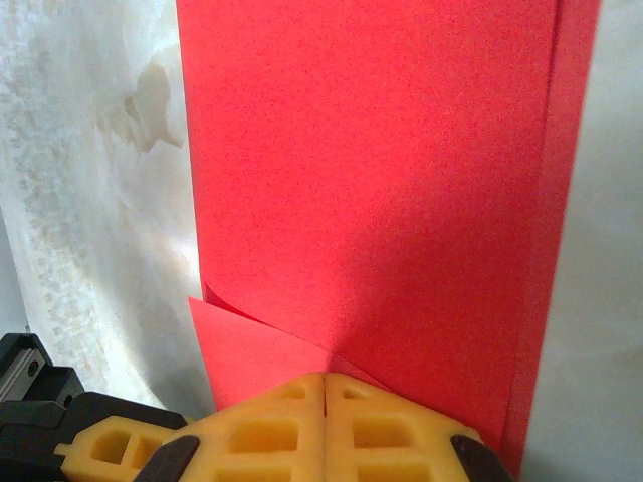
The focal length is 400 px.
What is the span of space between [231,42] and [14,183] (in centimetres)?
40.9

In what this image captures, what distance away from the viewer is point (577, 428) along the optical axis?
0.186 ft

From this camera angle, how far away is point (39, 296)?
0.428 meters

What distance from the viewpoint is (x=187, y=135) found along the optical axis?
120 millimetres

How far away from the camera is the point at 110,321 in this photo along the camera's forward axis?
0.761ft

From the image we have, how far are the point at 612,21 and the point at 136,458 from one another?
16.0cm

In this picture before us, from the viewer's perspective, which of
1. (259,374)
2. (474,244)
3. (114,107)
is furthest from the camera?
(114,107)

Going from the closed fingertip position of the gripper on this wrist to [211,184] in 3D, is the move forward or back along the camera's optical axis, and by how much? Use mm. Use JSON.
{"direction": "forward", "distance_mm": 21}

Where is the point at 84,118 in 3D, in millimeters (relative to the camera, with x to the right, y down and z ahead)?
(-114, -61, 188)

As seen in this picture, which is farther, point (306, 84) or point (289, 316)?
point (289, 316)

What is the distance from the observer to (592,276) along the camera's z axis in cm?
5.1

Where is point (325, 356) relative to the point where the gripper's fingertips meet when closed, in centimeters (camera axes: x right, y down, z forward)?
(0.0, -0.9, 0.1)

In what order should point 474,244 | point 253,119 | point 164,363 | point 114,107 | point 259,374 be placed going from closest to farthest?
point 474,244 < point 253,119 < point 259,374 < point 114,107 < point 164,363

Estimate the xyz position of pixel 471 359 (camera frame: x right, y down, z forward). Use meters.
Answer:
(0.025, 0.019, 0.067)

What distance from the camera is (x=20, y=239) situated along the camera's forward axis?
0.443m

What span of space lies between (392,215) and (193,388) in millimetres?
126

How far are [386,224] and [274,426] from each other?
42mm

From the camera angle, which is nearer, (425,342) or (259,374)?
(425,342)

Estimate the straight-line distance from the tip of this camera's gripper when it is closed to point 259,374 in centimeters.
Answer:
3.1

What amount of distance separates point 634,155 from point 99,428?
15.8cm

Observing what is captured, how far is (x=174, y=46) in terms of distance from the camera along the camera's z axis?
0.115 m

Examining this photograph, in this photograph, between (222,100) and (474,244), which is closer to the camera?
(474,244)

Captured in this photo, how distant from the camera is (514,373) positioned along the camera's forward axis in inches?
2.43

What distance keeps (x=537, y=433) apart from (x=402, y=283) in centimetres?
3.2

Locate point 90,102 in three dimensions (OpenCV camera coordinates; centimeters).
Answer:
(-10.5, -6.5, 17.7)

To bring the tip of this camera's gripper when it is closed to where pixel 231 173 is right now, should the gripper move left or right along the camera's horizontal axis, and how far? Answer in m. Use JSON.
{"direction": "left", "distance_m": 0.025}

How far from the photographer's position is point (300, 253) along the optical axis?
93 mm
